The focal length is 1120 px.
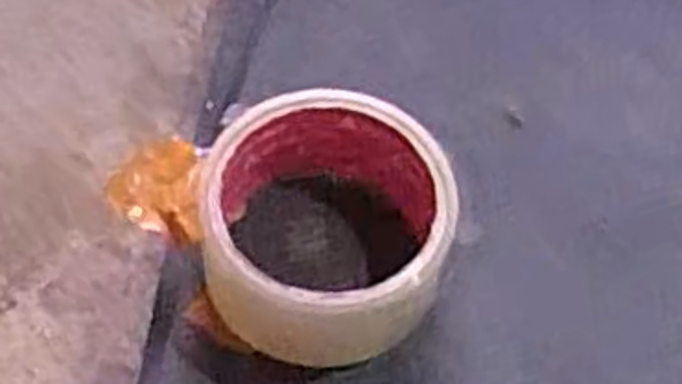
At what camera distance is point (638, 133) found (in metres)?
0.463

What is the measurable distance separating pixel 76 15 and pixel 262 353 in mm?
246

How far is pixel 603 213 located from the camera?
1.447 feet

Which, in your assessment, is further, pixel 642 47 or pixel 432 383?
pixel 642 47

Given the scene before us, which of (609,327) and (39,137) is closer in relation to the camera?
(609,327)

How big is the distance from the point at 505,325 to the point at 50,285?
0.651 ft

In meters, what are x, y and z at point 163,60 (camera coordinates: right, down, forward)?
(-0.087, -0.064, 0.549)

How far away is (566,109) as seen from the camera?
1.546ft

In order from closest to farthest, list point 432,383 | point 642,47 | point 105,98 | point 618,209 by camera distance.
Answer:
point 432,383, point 618,209, point 642,47, point 105,98

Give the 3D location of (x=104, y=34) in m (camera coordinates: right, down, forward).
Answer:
(-0.118, -0.078, 0.558)

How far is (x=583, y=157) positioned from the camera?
458 millimetres

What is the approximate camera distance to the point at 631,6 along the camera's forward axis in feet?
1.637

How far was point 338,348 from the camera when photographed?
396 mm

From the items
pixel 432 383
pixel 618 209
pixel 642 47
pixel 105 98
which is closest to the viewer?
pixel 432 383

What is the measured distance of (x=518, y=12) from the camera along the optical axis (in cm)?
49.0

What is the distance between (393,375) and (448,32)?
16.2 centimetres

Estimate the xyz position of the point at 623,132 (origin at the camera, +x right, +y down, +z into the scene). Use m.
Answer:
(0.117, -0.025, 0.463)

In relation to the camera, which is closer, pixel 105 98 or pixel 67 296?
pixel 67 296

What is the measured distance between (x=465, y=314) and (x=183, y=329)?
0.342 ft

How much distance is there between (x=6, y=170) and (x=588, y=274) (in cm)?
26.6

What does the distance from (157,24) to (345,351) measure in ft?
0.775

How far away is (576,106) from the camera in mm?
472

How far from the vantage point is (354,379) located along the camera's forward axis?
0.397 m
